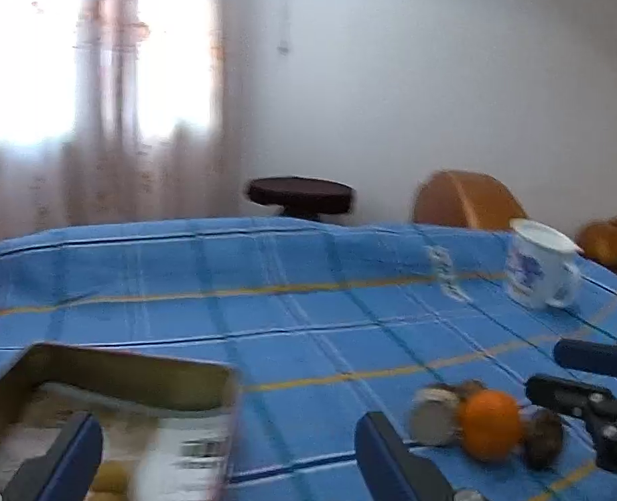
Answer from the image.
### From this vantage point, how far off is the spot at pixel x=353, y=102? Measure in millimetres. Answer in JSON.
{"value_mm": 2485}

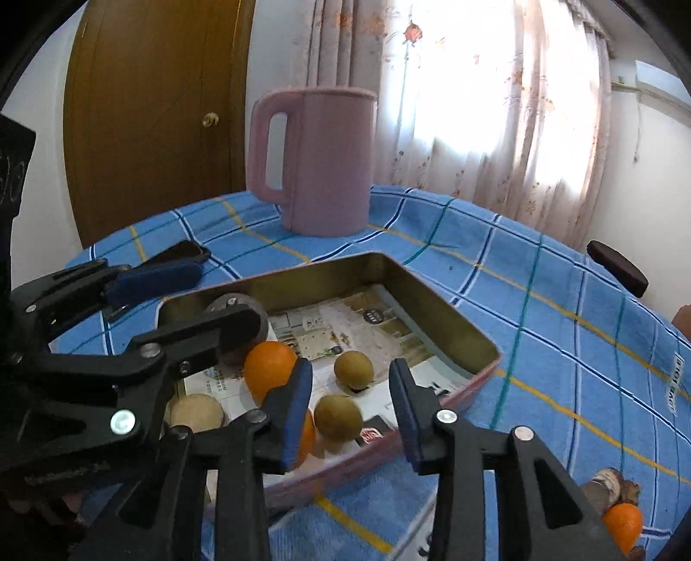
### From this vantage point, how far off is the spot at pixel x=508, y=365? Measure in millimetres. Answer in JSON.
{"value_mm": 193}

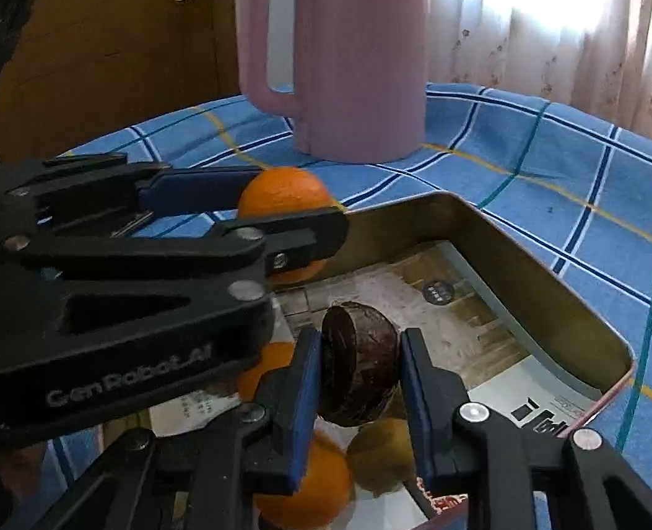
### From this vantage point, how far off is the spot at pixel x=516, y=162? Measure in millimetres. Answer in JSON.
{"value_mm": 317}

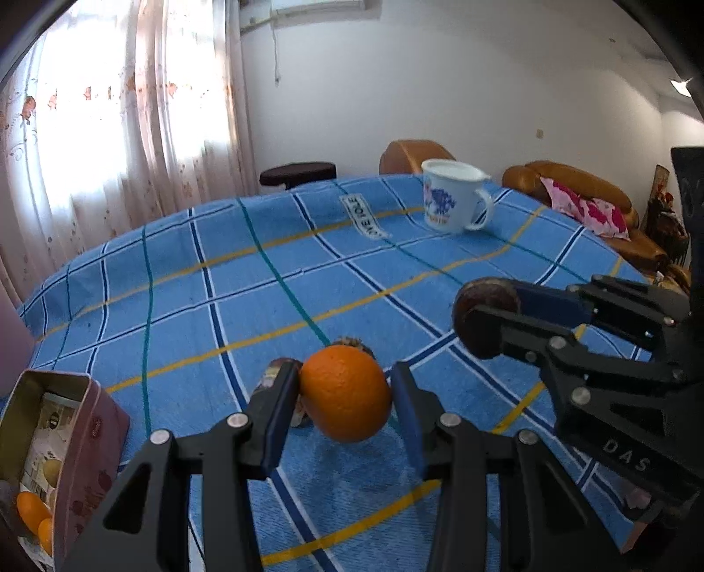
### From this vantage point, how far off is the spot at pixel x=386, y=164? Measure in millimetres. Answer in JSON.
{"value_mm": 1626}

